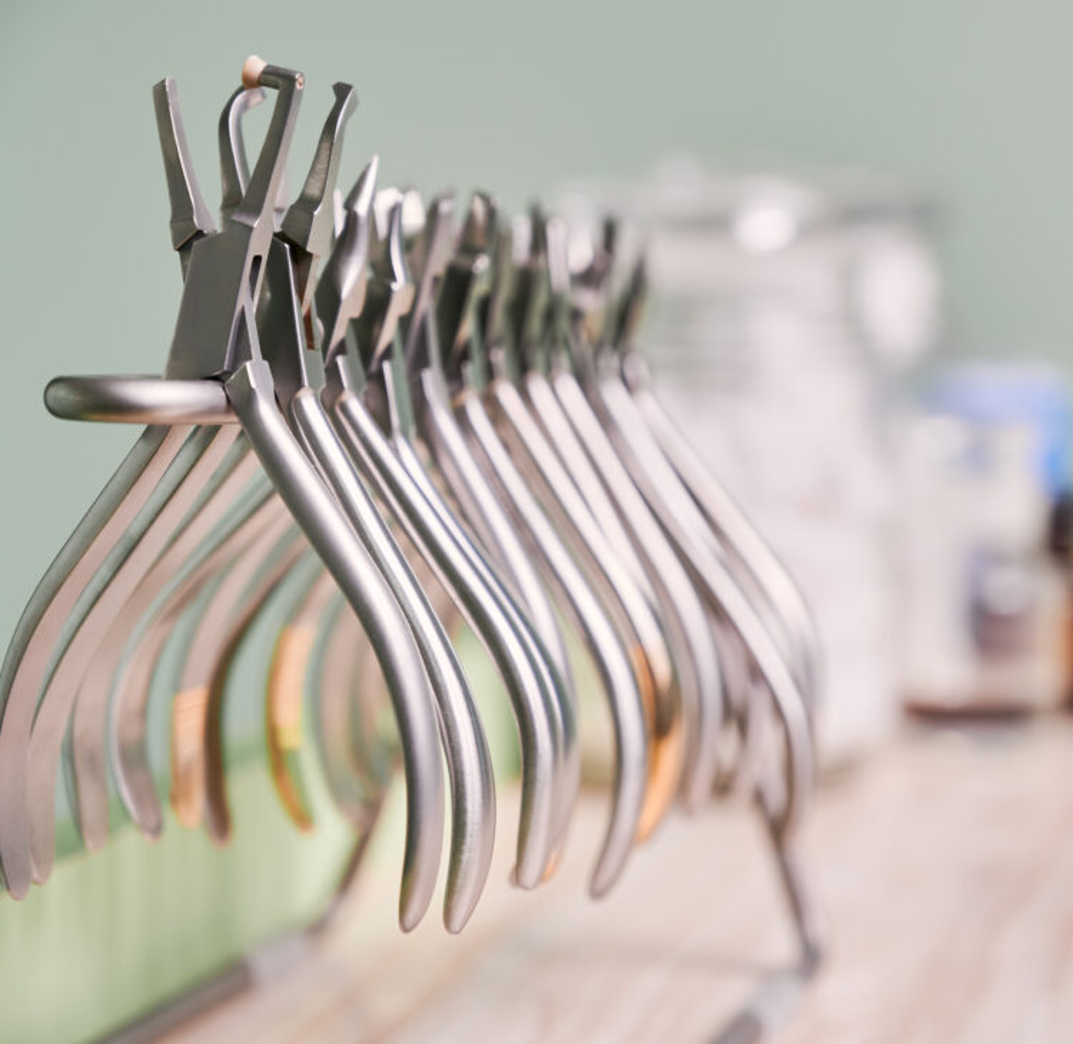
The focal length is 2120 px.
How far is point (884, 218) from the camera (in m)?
0.67
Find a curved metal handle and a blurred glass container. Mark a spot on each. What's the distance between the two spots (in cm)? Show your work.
Curved metal handle: at (372, 618), depth ≈ 33.7 cm
Blurred glass container: at (797, 385), depth ≈ 60.2 cm
Difference across the image ≈ 11.4 cm
Depth difference = 60.2 − 33.7 = 26.5 cm
Distance = √(difference across the image² + depth difference²) = √(11.4² + 26.5²) = 28.8 cm
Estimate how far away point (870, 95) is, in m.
0.76
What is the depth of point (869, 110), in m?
0.76
